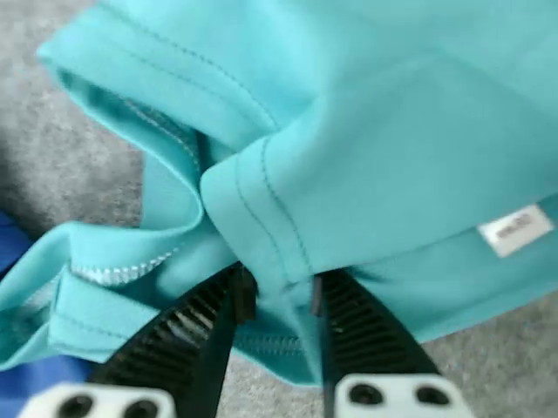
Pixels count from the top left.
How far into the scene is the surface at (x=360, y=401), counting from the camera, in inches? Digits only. 2.9
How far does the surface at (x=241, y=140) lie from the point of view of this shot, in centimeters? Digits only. 11.8
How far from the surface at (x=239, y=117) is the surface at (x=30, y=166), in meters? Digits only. 0.076
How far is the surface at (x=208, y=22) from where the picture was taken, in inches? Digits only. 4.3
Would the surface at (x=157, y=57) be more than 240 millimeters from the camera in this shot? nope
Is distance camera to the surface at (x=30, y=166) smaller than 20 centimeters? yep
